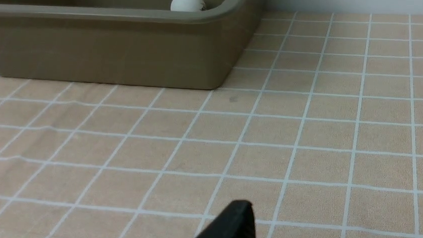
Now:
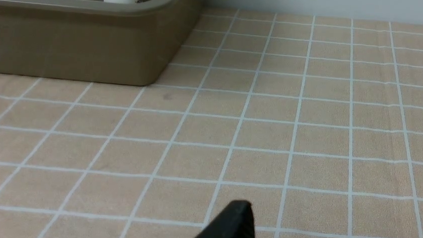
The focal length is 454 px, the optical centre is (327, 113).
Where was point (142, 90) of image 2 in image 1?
[210, 94]
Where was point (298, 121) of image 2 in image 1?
[359, 120]
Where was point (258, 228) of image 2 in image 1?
[324, 226]
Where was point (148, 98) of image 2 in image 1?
[216, 101]
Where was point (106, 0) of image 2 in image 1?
[172, 9]
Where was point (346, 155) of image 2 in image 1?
[410, 153]
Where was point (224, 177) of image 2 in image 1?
[290, 176]
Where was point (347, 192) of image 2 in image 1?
[412, 190]
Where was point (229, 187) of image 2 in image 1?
[295, 185]
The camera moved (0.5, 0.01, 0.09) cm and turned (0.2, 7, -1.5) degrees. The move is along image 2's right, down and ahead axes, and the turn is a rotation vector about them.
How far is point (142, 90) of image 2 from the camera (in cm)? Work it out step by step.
In image 1: (210, 94)
Lens distortion: small
Corrected for the turn = (210, 94) rotated by (-0.2, -7, 1.5) degrees = (149, 91)
Parallax in x = 149 - 142 = 7 px, too small to triangulate
Estimated depth ~ 41.9 cm
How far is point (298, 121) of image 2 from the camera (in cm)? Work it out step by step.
In image 1: (359, 120)
Lens distortion: small
Corrected for the turn = (359, 120) rotated by (-0.2, -7, 1.5) degrees = (303, 122)
Parallax in x = 303 - 298 = 5 px, too small to triangulate
Estimated depth ~ 39.9 cm
